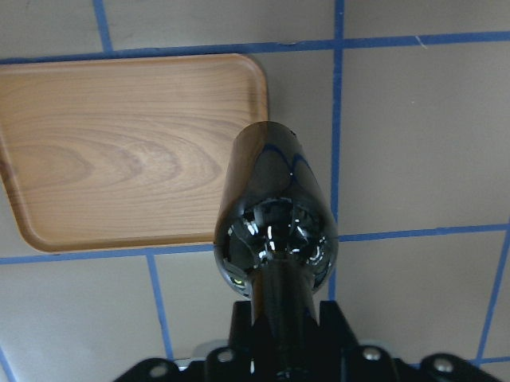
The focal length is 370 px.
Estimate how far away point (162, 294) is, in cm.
51.0
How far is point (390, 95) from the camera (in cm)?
42.1
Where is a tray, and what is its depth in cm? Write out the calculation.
Position in the image: (115, 145)
Edges: (129, 59), (139, 246)
Size in pixels = √((139 − 129)² + (246 − 59)²) = 187 px
Physical size ≈ 22.8 cm
Distance from the camera = focal length × physical size / size in pixels = 370 × 22.8 / 187 = 45.1 cm
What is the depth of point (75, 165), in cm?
43.2
